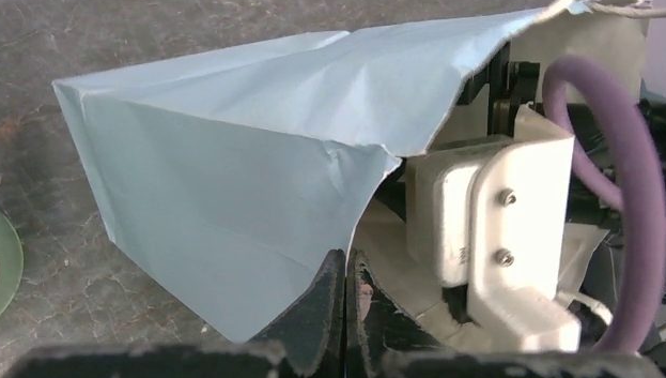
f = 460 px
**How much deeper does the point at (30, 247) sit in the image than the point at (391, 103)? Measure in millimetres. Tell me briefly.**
180 millimeters farther.

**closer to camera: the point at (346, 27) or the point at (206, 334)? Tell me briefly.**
The closer one is the point at (206, 334).

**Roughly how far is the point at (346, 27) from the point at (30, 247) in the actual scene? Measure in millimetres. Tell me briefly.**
About 361 millimeters, straight-line.

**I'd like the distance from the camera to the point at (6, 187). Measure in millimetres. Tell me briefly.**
I'd estimate 326 millimeters.

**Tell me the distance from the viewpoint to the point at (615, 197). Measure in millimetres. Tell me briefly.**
It's about 179 millimeters away.

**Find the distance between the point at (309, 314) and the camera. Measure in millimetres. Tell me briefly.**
About 92 millimeters.

